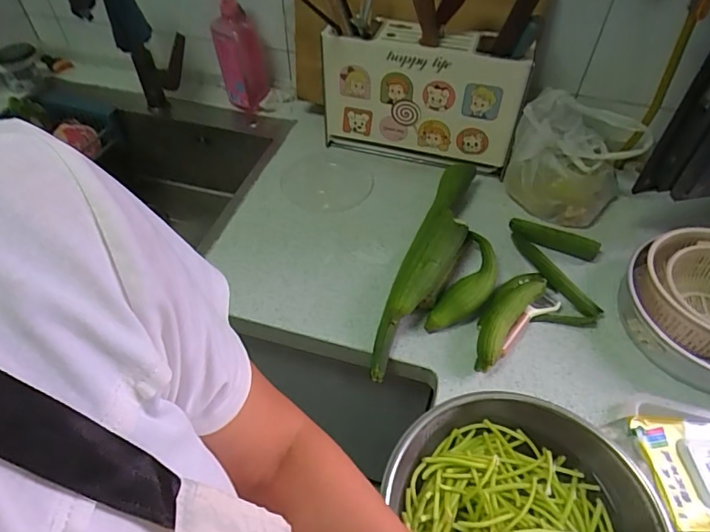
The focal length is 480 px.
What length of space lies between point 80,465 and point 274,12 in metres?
0.962

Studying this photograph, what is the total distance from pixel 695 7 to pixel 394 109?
464 mm

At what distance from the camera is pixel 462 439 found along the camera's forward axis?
0.535 metres

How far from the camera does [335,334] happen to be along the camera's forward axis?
0.704 meters

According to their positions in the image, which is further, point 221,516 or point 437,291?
point 437,291

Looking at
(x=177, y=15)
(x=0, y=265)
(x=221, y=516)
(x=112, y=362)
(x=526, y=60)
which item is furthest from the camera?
(x=177, y=15)

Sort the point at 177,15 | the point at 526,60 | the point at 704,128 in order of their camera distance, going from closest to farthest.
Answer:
the point at 704,128 → the point at 526,60 → the point at 177,15

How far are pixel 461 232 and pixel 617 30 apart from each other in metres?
0.457

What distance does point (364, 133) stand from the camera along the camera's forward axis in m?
0.934

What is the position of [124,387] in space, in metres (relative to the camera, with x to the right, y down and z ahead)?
(-0.099, 0.052, 0.207)

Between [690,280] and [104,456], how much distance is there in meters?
0.850

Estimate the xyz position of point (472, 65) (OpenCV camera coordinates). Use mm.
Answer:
(184, -315, 759)

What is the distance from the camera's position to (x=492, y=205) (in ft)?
2.904

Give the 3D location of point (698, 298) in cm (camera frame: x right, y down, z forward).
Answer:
(53.6, 5.1, 75.3)

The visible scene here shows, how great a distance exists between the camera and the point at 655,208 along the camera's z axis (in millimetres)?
887

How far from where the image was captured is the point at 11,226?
0.183m

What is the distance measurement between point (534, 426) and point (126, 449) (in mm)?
447

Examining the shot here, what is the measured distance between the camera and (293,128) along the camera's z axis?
3.533 ft

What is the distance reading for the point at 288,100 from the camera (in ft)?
3.574

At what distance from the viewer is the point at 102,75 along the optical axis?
3.905 ft

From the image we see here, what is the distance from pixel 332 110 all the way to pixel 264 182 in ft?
0.623

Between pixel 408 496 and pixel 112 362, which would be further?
pixel 408 496

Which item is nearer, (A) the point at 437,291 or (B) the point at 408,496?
(B) the point at 408,496
